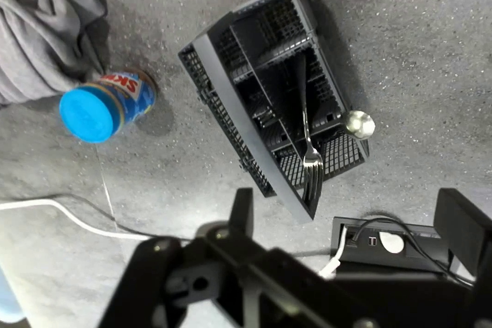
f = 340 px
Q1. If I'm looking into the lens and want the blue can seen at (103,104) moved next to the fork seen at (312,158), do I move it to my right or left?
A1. left

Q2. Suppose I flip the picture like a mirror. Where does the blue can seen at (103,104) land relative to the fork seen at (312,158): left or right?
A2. right

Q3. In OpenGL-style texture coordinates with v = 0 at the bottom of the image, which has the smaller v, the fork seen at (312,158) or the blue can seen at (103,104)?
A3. the fork

